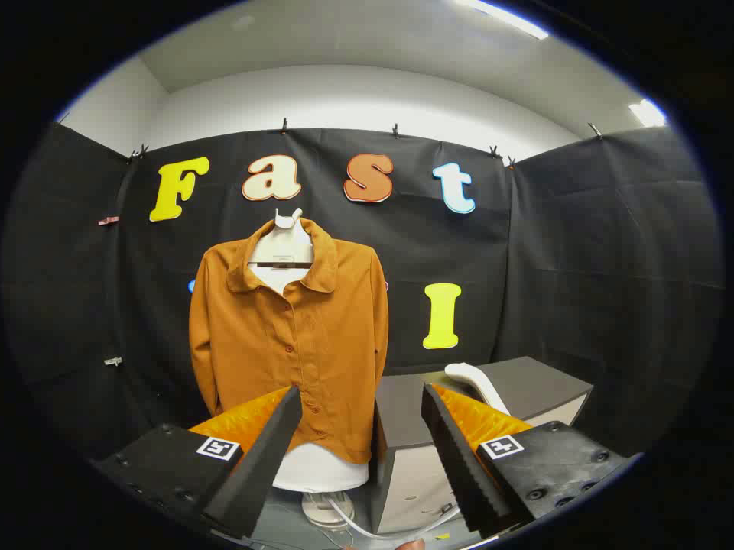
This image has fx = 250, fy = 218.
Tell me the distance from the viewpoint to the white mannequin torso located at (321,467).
0.402 m

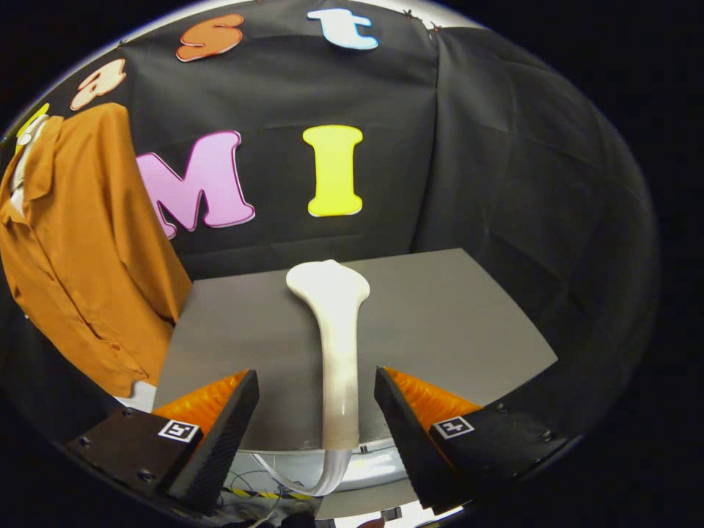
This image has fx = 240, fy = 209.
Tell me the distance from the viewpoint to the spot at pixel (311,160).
0.599 m

